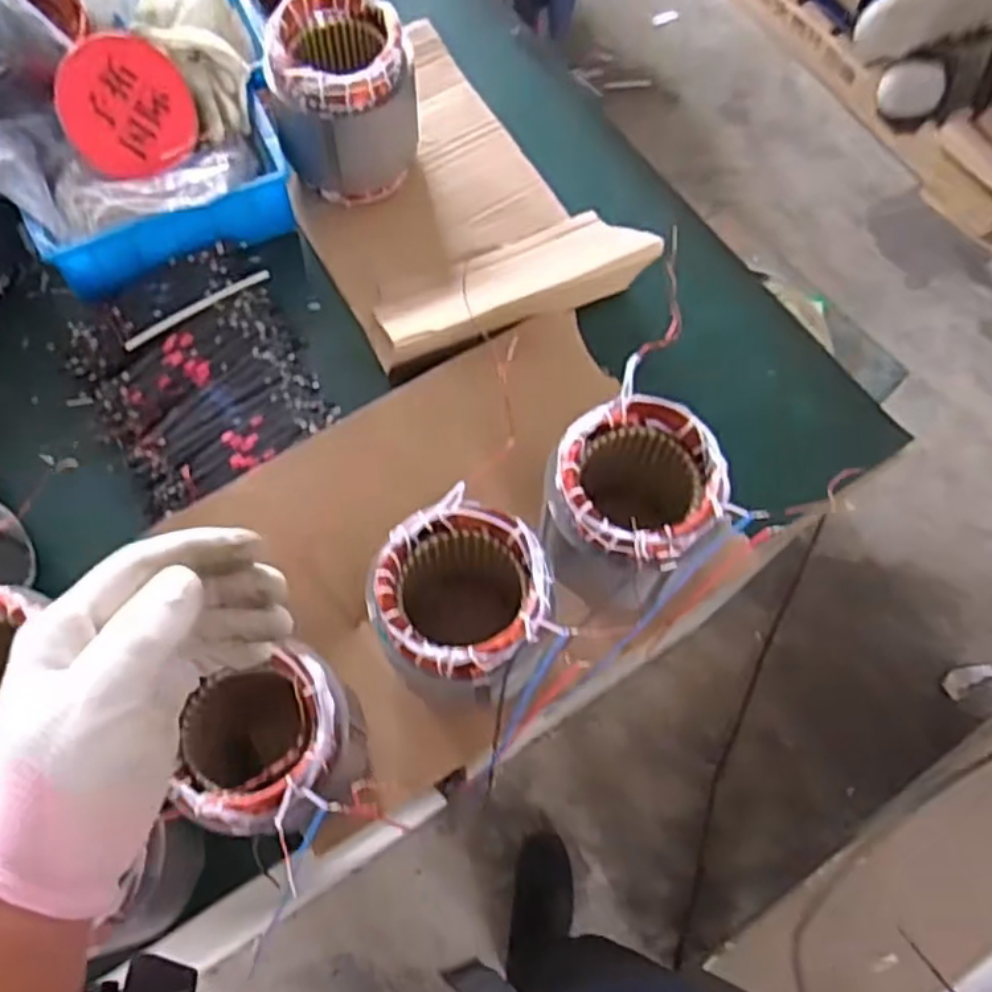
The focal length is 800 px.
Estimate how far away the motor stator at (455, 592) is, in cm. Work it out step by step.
Edge pixels: (404, 519), (519, 685)
True span: about 17.5 cm
Span in pixels = sqrt((519 - 404)^2 + (685 - 519)^2) = 202 px
Distance = focal length * true span / span in pixels = 800 * 17.5 / 202 = 69.3 cm
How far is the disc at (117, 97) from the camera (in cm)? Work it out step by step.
Edge pixels: (126, 31), (126, 181)
True span: about 15.6 cm
Span in pixels = 181 - 31 = 150 px
Distance = focal length * true span / span in pixels = 800 * 15.6 / 150 = 83.2 cm
